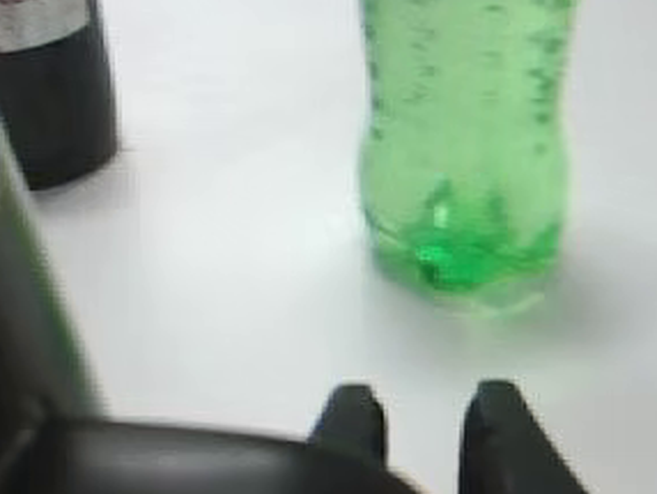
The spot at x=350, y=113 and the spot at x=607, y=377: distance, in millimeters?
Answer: approx 154mm
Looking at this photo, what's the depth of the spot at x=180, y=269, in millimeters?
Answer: About 330mm.
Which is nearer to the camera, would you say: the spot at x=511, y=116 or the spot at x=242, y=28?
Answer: The spot at x=511, y=116 sits closer.
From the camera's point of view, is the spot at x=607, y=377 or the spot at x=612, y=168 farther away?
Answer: Probably the spot at x=612, y=168.
